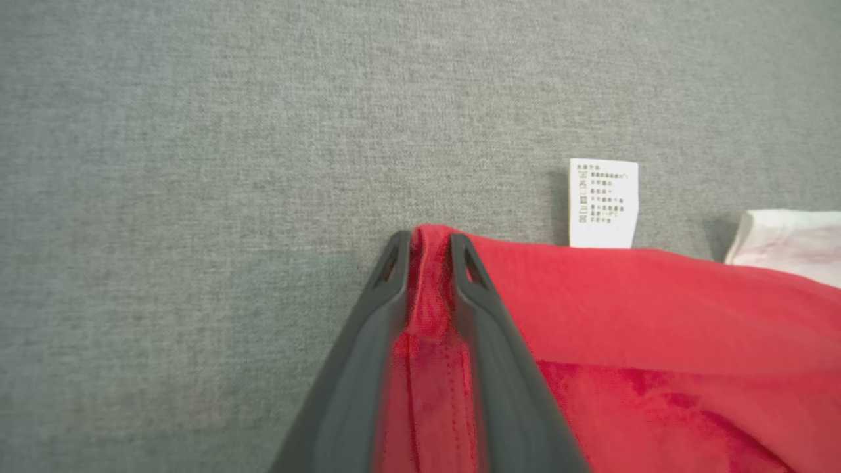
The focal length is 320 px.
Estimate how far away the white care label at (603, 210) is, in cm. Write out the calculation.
True size ~ 3.1 cm
Edges: (603, 160), (603, 247)
Apparent size = 247 - 160 = 87 px
Depth = focal length * true size / apparent size = 320 * 3.1 / 87 = 11.4 cm
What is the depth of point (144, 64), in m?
0.098
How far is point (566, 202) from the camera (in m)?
0.117
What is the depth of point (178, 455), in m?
0.082
